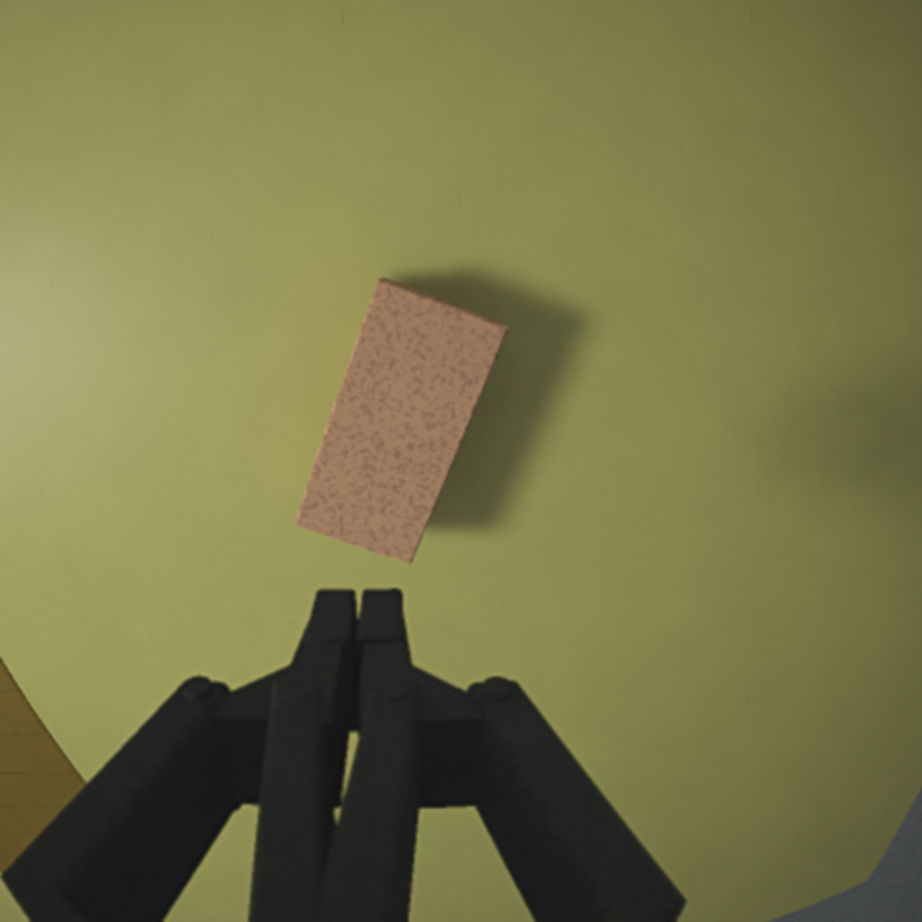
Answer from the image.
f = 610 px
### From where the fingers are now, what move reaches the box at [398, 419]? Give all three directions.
Right: 0.7 cm, up: 1.9 cm, forward: 10.7 cm

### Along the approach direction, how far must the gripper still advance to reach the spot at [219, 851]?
14.8 cm

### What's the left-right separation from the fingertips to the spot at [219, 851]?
Left: 12.3 cm

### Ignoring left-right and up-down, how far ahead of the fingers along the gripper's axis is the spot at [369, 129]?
13.8 cm

